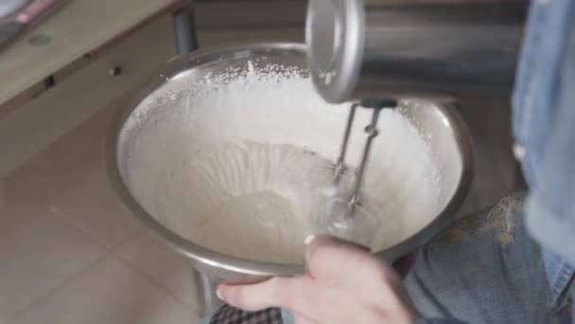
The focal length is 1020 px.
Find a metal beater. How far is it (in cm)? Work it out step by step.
Pixel: (365, 153)
Edge pixels: (344, 218), (371, 100)
Size in the image = √((371 - 344)² + (218 - 100)²) = 121 px
Actual size ≈ 9.4 cm
Distance from the camera = focal length · actual size / size in the image = 1020 · 9.4 / 121 = 79.2 cm
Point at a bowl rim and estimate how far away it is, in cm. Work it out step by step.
Pixel: (240, 261)
Edge pixels: (104, 145), (461, 202)
Size in the image = √((461 - 104)² + (202 - 145)²) = 362 px
Actual size ≈ 26.7 cm
Distance from the camera = focal length · actual size / size in the image = 1020 · 26.7 / 362 = 75.2 cm
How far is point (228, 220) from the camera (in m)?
0.83
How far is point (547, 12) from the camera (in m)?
0.52
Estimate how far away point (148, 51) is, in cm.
93.9
